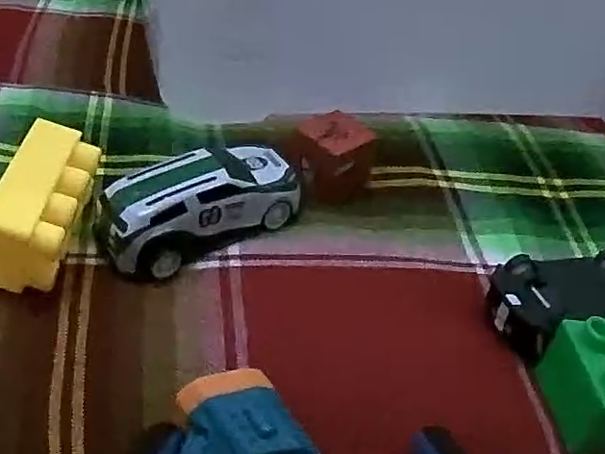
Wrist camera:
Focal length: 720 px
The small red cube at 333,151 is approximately 2.9 centimeters in width.
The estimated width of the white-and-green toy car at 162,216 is 2.9 centimeters.
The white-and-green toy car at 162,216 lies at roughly 19.4 centimeters from the camera.
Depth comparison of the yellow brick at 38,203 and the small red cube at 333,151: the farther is the small red cube.
